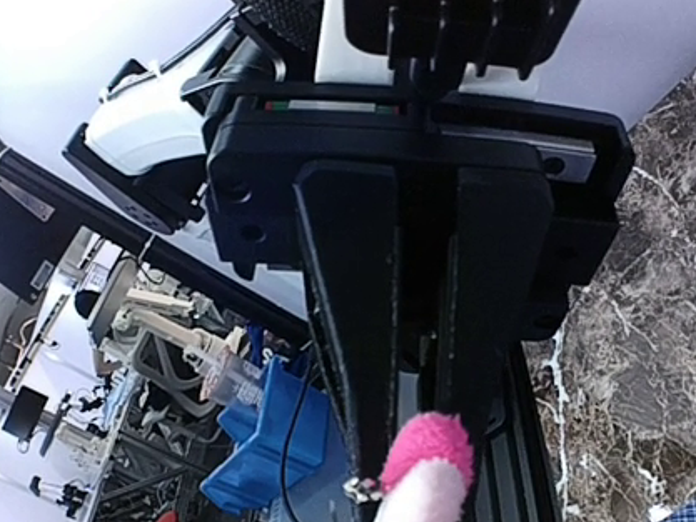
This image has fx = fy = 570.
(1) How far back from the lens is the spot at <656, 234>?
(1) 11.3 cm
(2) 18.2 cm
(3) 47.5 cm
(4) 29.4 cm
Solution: (3) 47.5 cm
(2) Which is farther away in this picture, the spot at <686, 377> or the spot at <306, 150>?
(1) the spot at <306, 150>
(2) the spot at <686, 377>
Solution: (2) the spot at <686, 377>
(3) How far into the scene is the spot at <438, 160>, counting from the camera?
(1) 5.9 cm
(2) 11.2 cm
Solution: (2) 11.2 cm
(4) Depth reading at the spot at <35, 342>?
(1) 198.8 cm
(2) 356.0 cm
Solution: (2) 356.0 cm
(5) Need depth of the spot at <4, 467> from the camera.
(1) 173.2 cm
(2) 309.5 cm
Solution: (2) 309.5 cm
